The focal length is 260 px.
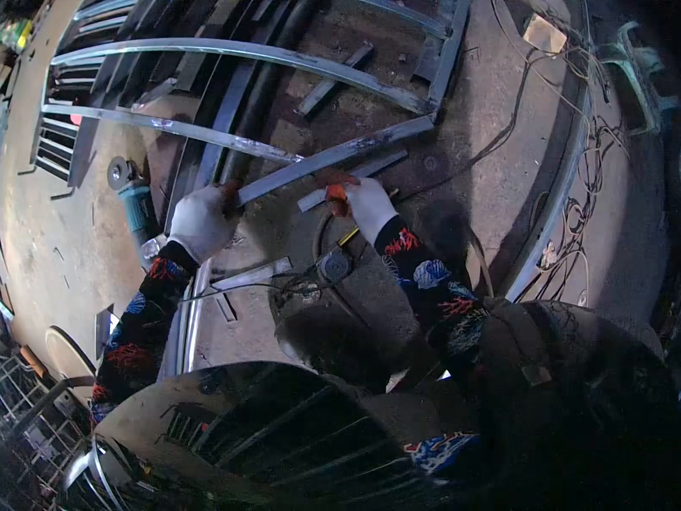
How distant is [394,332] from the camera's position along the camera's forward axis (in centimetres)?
58.3

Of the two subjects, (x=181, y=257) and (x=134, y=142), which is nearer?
(x=181, y=257)

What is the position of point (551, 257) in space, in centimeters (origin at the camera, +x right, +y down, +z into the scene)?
(58.9, 0.4, 54.8)

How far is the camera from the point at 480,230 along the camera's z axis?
21.28 inches

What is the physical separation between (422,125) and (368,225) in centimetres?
20.9

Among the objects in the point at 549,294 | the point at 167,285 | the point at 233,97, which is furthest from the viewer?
the point at 549,294

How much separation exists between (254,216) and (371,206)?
10.35 inches

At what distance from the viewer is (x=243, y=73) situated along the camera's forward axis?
418 mm

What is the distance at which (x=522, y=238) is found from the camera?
0.538 meters

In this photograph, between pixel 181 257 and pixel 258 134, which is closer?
pixel 181 257

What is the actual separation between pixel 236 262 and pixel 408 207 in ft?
1.252

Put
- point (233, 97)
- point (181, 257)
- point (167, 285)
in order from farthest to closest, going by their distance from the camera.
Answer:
point (233, 97) > point (181, 257) > point (167, 285)

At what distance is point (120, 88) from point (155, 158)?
23.3cm

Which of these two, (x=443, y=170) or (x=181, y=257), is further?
(x=443, y=170)

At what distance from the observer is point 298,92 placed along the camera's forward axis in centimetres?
45.0

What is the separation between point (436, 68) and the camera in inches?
15.06

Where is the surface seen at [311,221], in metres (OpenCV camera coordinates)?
(-0.059, -0.070, 0.531)

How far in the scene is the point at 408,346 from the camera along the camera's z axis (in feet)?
1.941

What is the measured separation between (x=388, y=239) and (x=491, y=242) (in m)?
0.324

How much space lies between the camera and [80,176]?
0.472 metres

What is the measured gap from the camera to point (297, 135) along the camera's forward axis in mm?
480

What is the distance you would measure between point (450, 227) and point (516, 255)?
25.6cm

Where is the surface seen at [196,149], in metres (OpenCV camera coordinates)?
(-0.307, -0.234, 0.474)
